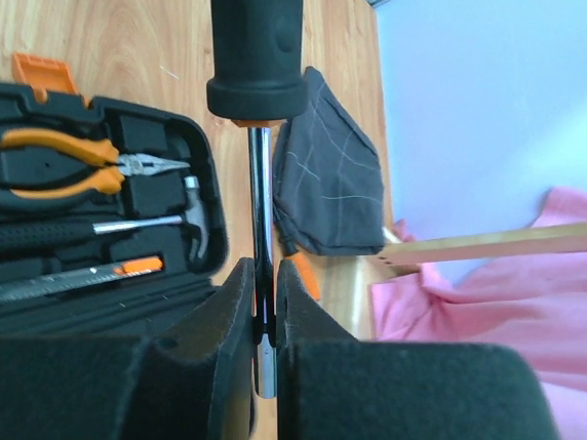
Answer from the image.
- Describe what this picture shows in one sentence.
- A dark gripper holds a tool with a black handle and a metal shaft above a wooden surface, next to a black case of hand tools, a dark folded cloth and some pink fabric.
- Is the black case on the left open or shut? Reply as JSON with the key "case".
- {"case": "open"}
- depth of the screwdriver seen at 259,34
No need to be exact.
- roughly 82 millimetres
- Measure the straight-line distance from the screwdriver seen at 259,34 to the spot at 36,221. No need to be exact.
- roughly 236 millimetres
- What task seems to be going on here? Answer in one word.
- Tidying
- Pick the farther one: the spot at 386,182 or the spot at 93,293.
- the spot at 386,182
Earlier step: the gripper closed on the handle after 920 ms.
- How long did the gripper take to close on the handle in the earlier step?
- It took 920 ms.
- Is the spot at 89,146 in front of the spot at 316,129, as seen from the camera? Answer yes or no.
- yes
